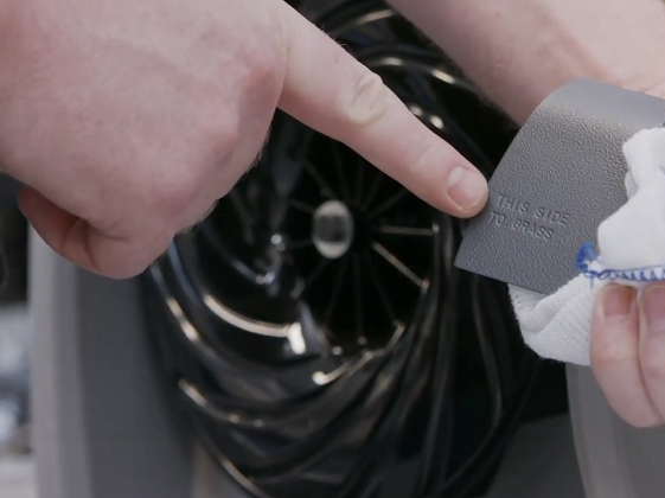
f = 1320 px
The gray plastic part located at (x=557, y=184) lies at roughly 474 mm from the camera.
